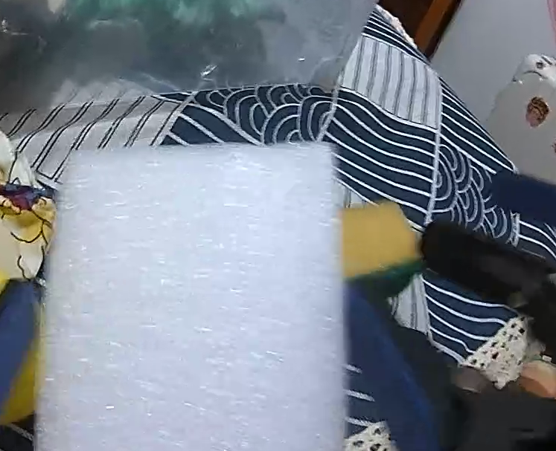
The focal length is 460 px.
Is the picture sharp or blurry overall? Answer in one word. Blurry
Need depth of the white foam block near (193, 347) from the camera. 10.2 centimeters
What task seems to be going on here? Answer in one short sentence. A gripper seems to be handling a sponge near a piece of white foam, but the exact task isn't clear.
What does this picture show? A white foam block is in front of a navy and white patterned cloth, with a yellow and green sponge, a clear plastic bag and dark gripper parts around it.
